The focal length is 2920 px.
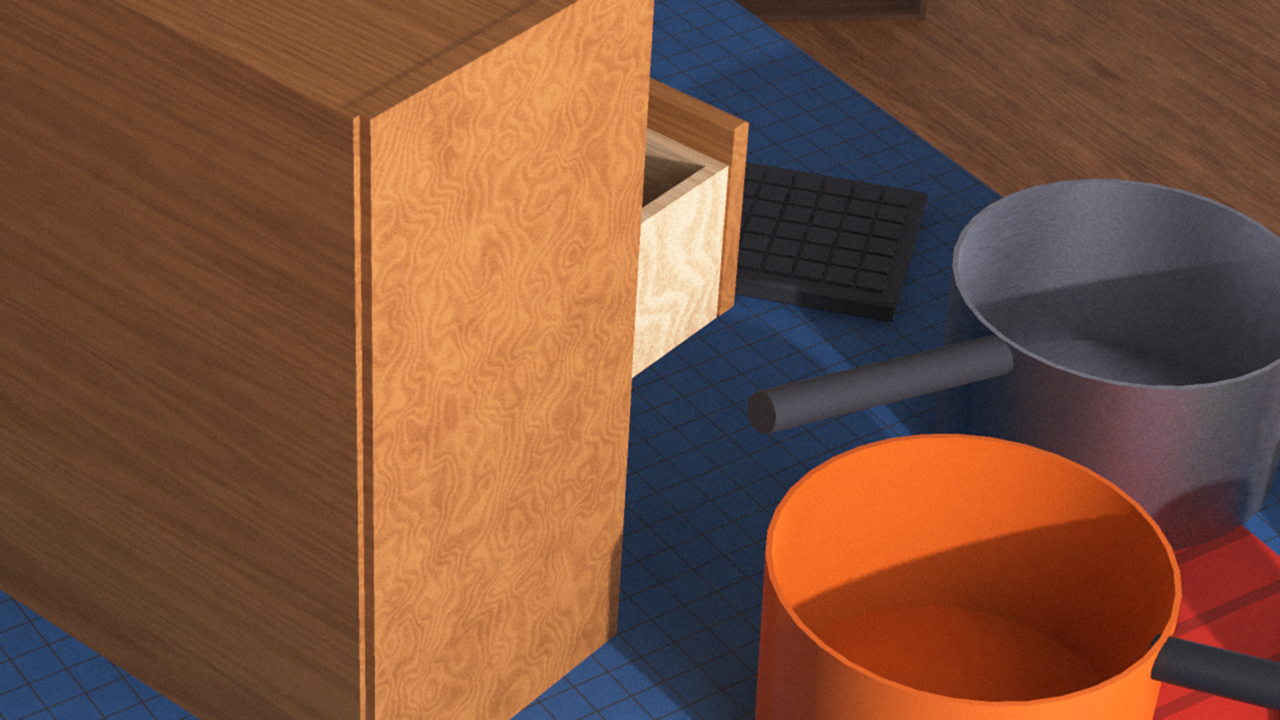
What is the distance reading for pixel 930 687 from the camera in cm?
149.4

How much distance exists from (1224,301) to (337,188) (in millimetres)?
680

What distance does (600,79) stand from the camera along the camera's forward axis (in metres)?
1.290

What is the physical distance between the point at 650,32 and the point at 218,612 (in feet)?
1.152

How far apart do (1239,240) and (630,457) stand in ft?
1.211

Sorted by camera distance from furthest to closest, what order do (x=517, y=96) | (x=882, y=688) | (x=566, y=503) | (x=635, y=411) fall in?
(x=635, y=411) → (x=566, y=503) → (x=882, y=688) → (x=517, y=96)

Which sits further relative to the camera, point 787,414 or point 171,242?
point 787,414

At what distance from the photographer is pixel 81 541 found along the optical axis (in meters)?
1.452

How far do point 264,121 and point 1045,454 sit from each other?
18.61 inches

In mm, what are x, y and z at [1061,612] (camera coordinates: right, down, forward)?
(219, 131, 1516)

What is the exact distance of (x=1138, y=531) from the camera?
1.445 meters

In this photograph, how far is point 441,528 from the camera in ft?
4.393

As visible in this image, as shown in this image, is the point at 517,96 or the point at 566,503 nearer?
the point at 517,96

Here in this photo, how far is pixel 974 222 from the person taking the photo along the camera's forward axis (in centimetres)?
164.0

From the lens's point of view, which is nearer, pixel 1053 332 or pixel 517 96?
pixel 517 96

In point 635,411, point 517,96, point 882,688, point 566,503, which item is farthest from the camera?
point 635,411

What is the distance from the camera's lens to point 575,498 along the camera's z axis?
142.9cm

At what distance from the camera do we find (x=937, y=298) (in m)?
1.781

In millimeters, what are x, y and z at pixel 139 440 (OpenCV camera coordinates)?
(-236, 38, 1376)

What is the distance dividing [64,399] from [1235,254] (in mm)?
678

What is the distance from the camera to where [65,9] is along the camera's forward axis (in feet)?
4.125

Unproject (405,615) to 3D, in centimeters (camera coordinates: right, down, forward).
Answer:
(-10.8, 11.8, 134.5)

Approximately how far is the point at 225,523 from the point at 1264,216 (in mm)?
2038
